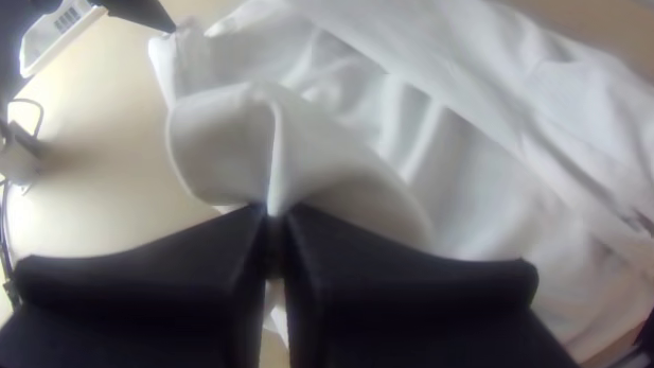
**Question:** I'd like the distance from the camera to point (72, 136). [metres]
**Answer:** 0.403 m

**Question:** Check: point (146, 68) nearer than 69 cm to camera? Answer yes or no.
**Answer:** yes

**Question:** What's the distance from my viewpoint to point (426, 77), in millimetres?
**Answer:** 291 mm

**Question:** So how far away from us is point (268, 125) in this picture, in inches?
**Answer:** 4.0 in

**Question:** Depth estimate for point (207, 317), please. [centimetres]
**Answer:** 4.4 cm

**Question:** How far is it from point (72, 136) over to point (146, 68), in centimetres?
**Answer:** 14.3 cm

